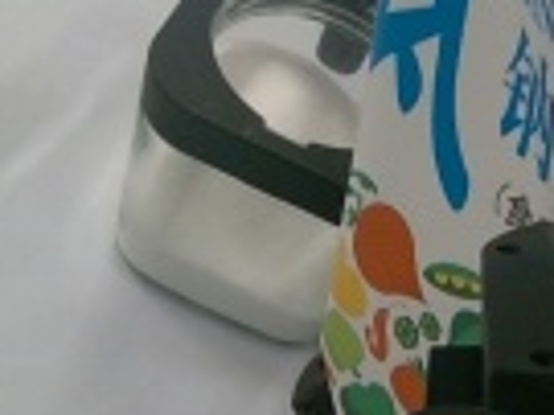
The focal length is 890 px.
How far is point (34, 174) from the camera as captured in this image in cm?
29.0

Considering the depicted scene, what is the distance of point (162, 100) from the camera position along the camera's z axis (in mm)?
215

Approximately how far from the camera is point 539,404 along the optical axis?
0.077 m

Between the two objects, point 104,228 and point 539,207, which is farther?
point 104,228

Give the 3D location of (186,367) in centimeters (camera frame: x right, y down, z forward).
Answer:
(-2.5, 4.6, 26.3)

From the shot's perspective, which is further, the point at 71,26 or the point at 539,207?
the point at 71,26

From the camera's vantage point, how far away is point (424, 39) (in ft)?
0.449

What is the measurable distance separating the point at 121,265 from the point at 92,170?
0.034 metres

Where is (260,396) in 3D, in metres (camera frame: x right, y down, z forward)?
(-0.004, 0.055, 0.263)

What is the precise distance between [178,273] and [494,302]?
18.0cm

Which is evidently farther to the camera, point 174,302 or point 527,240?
point 174,302

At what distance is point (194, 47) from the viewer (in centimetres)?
22.3

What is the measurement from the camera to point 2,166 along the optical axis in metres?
0.289

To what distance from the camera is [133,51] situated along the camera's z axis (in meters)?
0.328

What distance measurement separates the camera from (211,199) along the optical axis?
23.1cm

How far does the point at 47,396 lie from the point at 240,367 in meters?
0.052

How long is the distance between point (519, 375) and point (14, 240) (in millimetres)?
220
